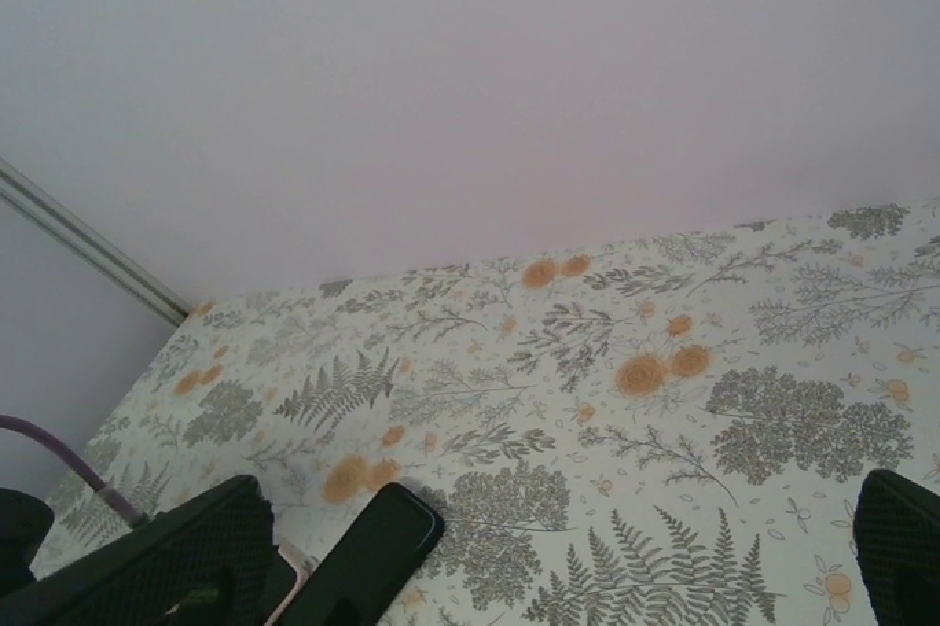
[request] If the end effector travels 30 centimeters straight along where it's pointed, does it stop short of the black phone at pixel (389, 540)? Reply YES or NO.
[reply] NO
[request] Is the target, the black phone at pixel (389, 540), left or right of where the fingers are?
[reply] Left.
